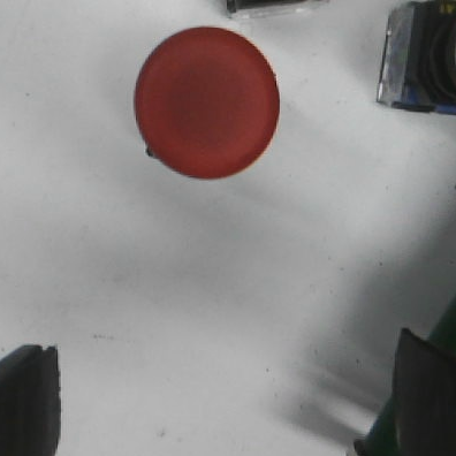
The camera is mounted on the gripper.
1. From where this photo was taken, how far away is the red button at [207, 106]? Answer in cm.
around 14.8 cm
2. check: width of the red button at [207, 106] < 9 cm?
yes
